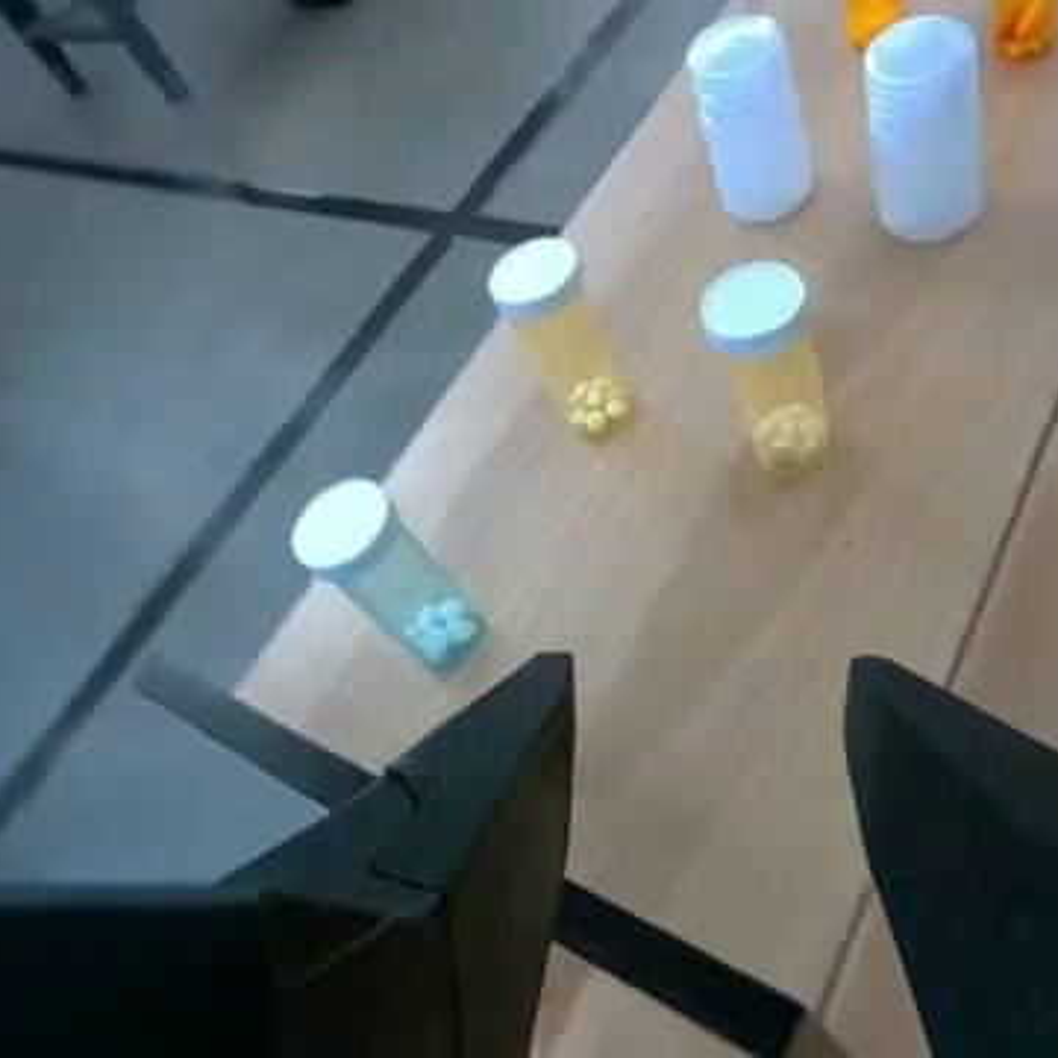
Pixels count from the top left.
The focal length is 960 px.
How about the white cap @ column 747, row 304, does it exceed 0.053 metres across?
No.
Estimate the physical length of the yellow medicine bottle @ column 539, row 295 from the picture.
About 0.065 metres.
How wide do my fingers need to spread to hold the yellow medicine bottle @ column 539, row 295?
About 0.022 metres.
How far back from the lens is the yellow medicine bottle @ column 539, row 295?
About 0.263 metres.
